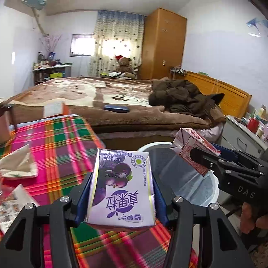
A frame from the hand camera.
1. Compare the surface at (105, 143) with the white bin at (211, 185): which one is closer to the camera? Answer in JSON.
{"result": "white bin at (211, 185)"}
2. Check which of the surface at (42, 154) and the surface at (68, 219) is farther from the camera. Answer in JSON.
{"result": "surface at (42, 154)"}
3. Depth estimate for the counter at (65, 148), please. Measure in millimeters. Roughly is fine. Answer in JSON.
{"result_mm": 284}
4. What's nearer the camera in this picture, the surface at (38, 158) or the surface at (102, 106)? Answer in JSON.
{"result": "surface at (38, 158)"}
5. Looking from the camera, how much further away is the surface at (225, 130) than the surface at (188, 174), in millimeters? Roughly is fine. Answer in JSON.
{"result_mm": 385}
